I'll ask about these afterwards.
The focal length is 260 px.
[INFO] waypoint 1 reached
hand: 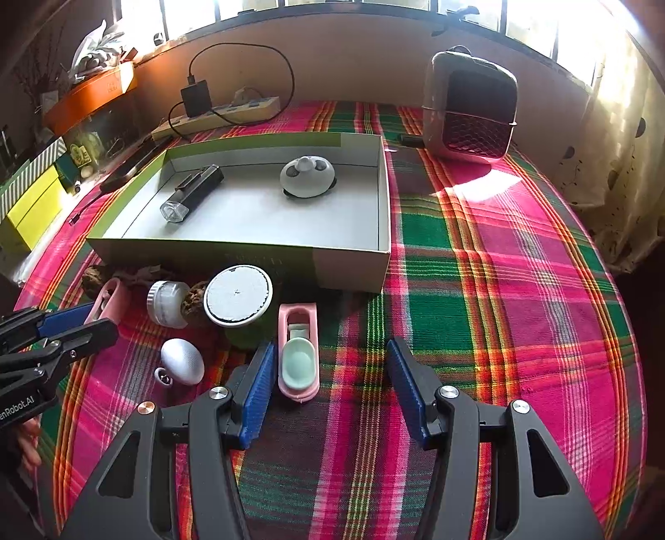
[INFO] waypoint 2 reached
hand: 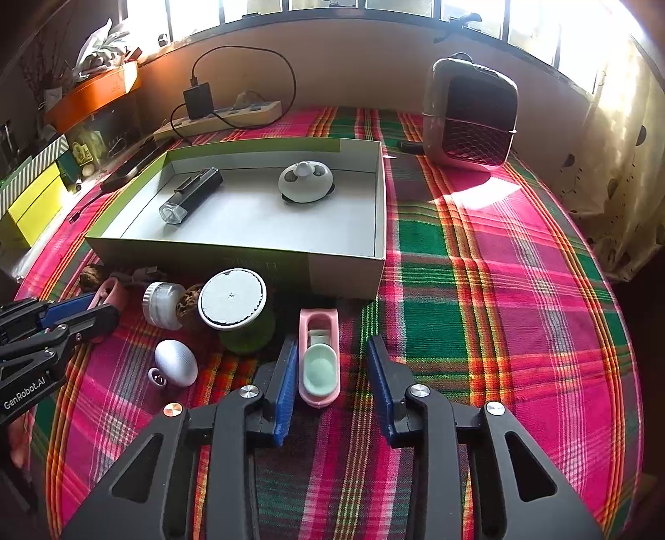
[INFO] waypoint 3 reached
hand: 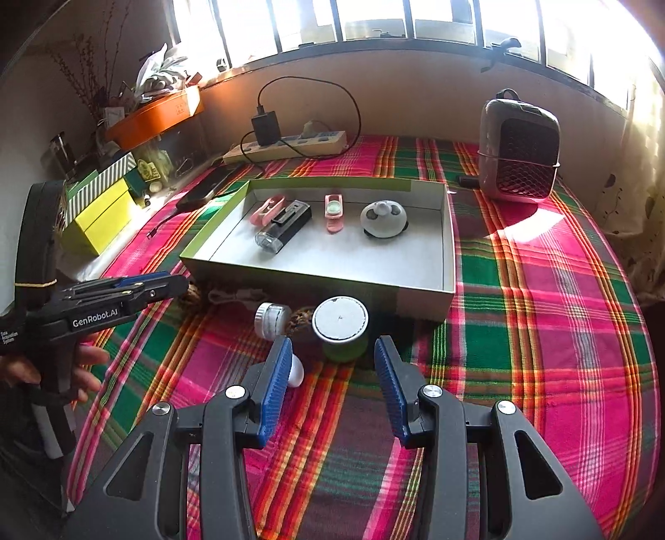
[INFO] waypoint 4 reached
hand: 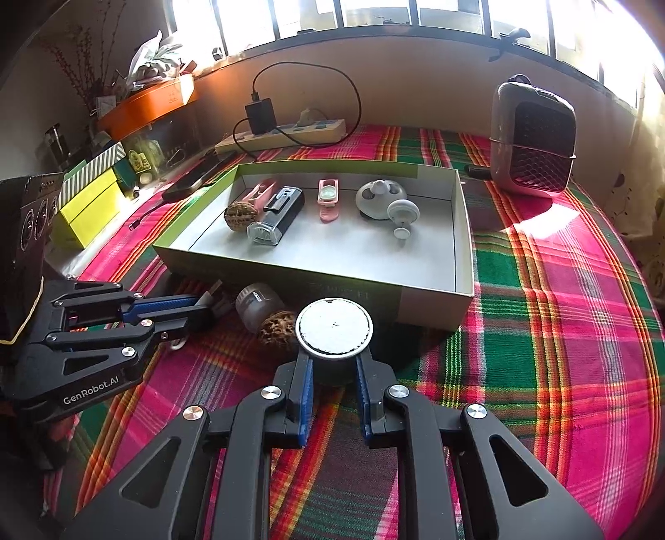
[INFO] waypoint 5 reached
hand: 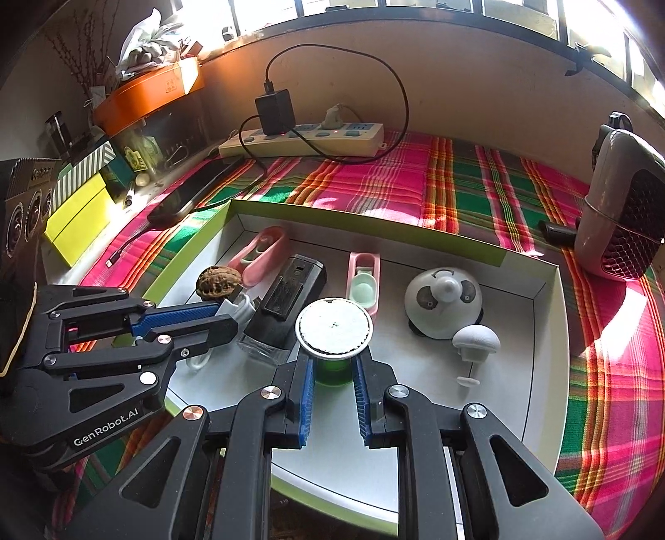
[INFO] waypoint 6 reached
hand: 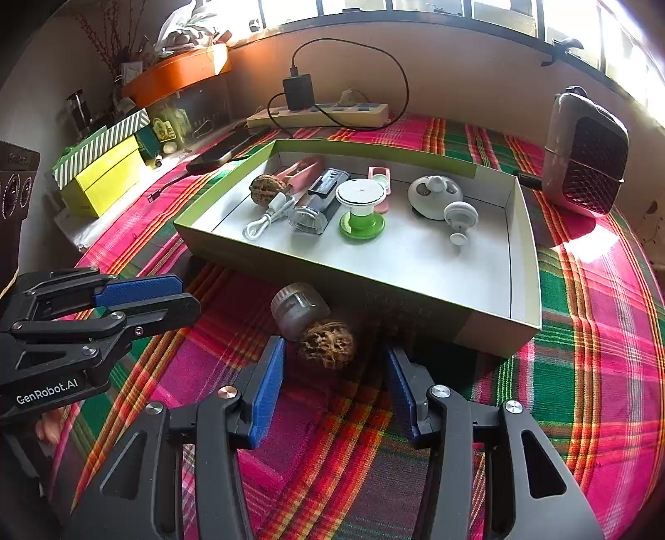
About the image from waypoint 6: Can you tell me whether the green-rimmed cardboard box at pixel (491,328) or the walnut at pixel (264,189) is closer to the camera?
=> The green-rimmed cardboard box.
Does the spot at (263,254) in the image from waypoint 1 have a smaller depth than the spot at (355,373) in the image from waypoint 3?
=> Yes.
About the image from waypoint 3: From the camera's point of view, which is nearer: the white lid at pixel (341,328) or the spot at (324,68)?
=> The white lid at pixel (341,328).
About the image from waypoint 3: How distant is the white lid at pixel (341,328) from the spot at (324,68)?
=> Around 52.0 cm.
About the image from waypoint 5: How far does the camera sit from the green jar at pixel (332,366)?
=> Around 10.5 cm.
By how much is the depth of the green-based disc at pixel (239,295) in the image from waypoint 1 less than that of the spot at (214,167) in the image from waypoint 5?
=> 21.2 cm.
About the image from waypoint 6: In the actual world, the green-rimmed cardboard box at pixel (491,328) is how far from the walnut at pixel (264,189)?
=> Around 19.1 cm.
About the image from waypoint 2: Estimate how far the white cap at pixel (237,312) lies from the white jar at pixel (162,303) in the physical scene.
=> Around 5.2 cm.
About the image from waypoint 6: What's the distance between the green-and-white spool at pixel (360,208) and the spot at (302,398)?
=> Around 11.9 cm.
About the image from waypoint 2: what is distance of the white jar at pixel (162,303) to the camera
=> Around 11.7 cm.
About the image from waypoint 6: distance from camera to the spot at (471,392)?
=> Around 10.5 cm.
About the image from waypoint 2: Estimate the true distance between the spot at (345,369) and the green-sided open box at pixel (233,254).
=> Around 8.3 cm.
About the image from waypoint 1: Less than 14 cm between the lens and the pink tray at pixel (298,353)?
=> Yes.
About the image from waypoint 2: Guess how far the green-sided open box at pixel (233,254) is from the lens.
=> Around 12.8 cm.
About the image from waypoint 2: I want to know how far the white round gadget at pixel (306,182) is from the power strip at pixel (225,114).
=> Around 29.9 cm.
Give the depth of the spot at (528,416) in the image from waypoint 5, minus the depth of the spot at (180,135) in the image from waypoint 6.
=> -32.6 cm.
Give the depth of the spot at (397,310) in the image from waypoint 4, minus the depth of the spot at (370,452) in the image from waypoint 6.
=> 4.1 cm.
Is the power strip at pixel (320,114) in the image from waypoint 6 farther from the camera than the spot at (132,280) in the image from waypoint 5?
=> Yes.
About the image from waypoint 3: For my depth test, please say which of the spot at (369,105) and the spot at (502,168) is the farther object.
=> The spot at (369,105).
